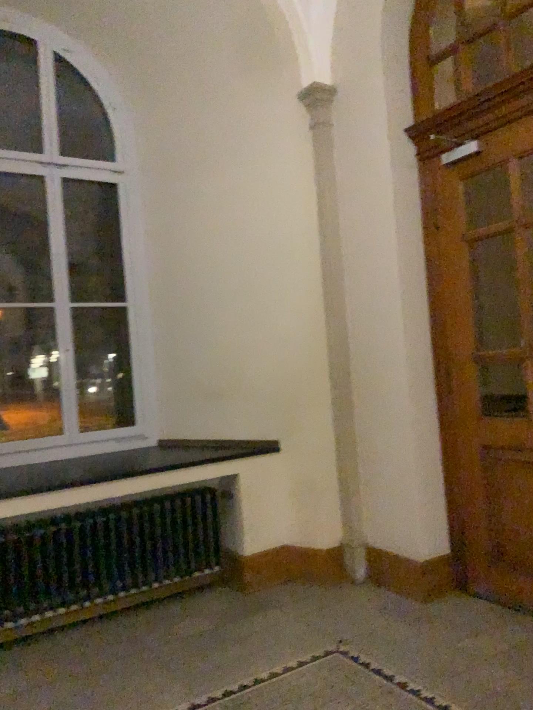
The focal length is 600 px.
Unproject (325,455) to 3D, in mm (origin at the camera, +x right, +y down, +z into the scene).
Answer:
(397, 719, 3971)

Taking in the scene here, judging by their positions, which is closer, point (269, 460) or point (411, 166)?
point (411, 166)

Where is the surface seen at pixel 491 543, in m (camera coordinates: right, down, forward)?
(1.30, 1.13, 3.41)

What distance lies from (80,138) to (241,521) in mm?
3126

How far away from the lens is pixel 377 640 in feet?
9.92

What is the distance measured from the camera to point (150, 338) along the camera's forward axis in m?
4.70

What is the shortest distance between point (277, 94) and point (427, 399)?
2.29 meters

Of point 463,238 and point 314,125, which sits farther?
point 314,125

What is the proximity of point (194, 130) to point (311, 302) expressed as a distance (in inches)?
64.6

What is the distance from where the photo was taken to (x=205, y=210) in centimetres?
444

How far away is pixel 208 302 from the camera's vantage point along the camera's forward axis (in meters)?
4.43

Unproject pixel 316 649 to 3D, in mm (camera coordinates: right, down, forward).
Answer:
(255, 1508, 2971)

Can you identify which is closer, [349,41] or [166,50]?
[349,41]

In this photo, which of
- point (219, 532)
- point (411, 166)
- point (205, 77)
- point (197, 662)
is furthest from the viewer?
point (205, 77)

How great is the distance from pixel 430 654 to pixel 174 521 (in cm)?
169

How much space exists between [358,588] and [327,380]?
132cm

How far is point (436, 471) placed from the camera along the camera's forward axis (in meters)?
3.67

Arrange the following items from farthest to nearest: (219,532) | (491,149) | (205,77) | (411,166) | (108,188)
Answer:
(108,188) → (205,77) → (219,532) → (411,166) → (491,149)

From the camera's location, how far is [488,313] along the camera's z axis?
3.44 metres

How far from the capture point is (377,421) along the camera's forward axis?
151 inches

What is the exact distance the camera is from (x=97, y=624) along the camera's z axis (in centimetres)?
349

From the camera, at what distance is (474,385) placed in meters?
3.48

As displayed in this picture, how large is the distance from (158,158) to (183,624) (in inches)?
131
